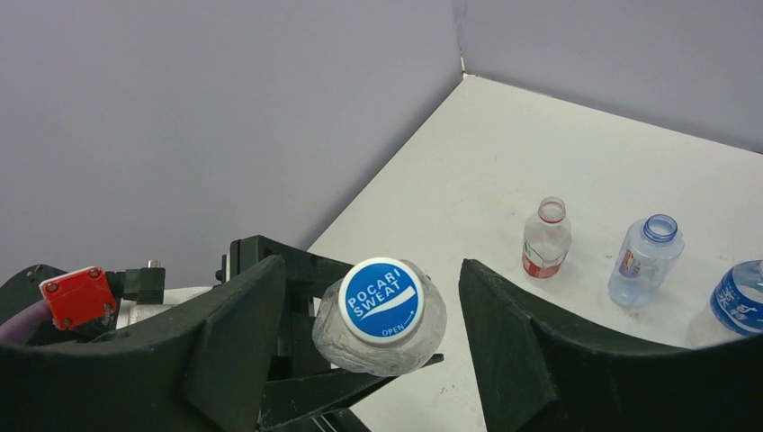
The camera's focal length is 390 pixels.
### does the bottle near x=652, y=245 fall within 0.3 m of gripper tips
nope

